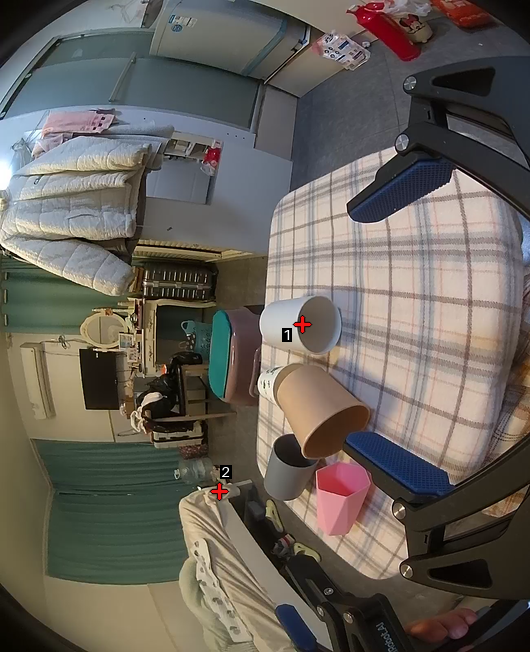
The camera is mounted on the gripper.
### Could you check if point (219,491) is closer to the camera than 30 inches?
no

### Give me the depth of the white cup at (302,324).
11.4 inches

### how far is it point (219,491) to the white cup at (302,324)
67.8 inches

